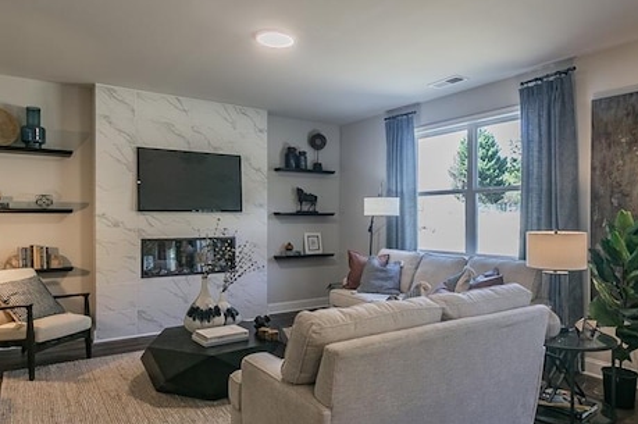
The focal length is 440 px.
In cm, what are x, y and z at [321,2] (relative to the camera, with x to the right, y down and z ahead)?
(2, -137, 290)

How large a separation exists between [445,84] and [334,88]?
3.93ft

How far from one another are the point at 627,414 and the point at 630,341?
20.0 inches

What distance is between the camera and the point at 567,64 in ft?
12.8

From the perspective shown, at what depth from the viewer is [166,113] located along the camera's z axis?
5380mm

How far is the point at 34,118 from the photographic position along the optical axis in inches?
188

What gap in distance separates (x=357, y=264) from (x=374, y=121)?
2.18 meters

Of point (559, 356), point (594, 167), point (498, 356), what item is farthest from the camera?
point (594, 167)

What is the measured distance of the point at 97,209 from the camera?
4971mm

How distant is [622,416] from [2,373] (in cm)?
485

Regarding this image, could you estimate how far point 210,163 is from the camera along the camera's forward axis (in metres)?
5.64

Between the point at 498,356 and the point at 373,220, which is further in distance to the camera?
the point at 373,220

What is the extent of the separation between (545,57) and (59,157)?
5.06 meters

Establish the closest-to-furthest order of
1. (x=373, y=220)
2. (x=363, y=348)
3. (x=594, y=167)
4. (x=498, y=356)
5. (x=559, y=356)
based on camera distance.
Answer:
(x=363, y=348)
(x=498, y=356)
(x=559, y=356)
(x=594, y=167)
(x=373, y=220)

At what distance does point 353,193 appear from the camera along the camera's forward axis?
665 centimetres

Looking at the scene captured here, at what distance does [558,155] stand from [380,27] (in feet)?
6.58

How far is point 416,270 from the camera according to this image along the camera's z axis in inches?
191

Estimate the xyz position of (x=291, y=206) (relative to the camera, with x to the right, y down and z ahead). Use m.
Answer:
(-0.40, -0.08, 6.61)

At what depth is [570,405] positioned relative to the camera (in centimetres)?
269

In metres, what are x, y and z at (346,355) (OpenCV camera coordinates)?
(0.11, 0.56, 1.73)

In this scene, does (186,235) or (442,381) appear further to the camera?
(186,235)

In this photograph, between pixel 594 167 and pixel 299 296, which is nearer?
pixel 594 167

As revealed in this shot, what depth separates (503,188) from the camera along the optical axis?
4.62 meters
